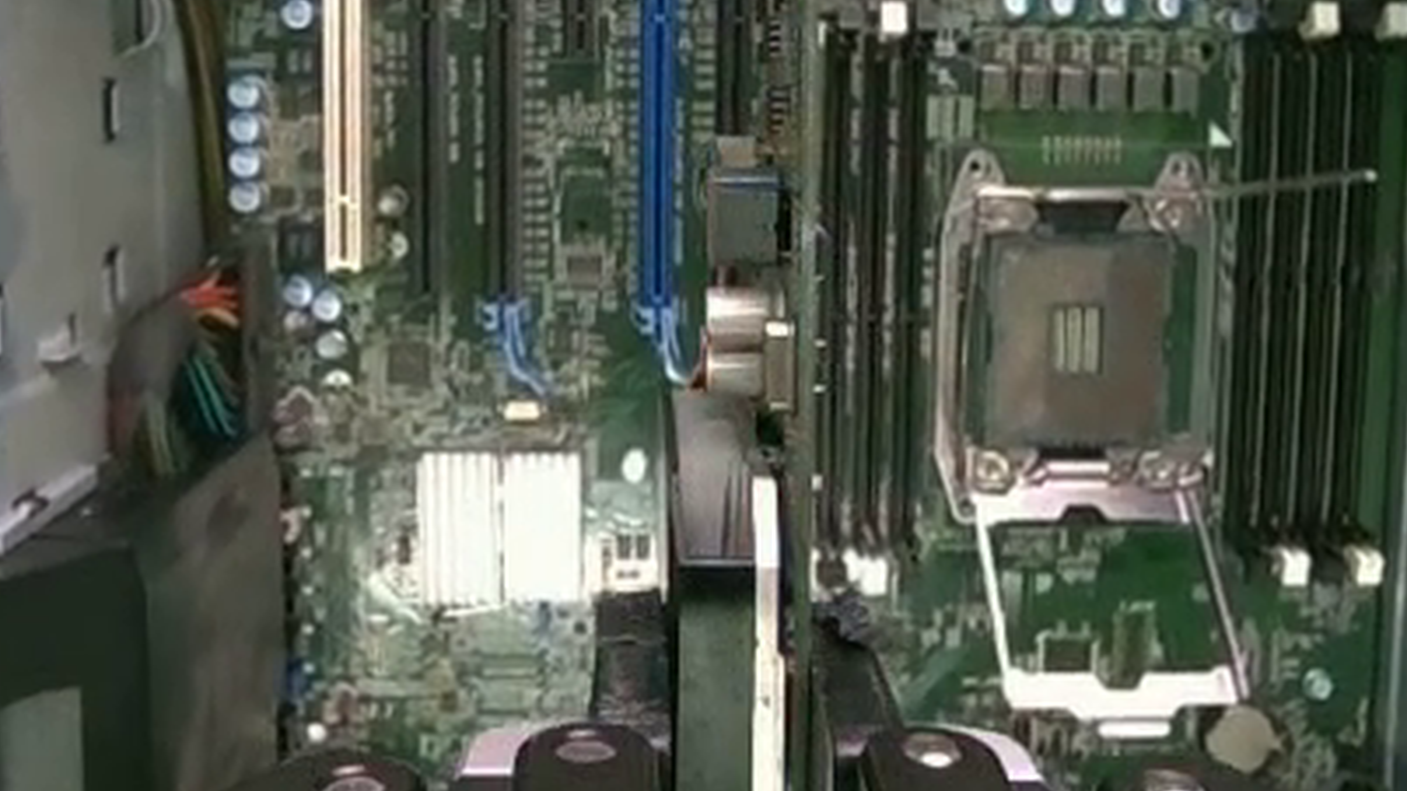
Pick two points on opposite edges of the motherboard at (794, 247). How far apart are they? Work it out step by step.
True span ~ 30.6 cm
Edge pixels: (275, 235), (1395, 262)
Span in pixels = sqrt((1395 - 275)**2 + (262 - 235)**2) = 1120 px
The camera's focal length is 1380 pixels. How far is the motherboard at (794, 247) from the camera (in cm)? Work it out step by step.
Depth = focal length * true span / span in pixels = 1380 * 30.6 / 1120 = 37.7 cm
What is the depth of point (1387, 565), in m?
0.38
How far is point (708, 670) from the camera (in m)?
0.13
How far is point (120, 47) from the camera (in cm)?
31.7
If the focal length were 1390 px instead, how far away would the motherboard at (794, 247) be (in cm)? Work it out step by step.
Depth = focal length * true span / span in pixels = 1390 * 30.6 / 1120 = 38.0 cm
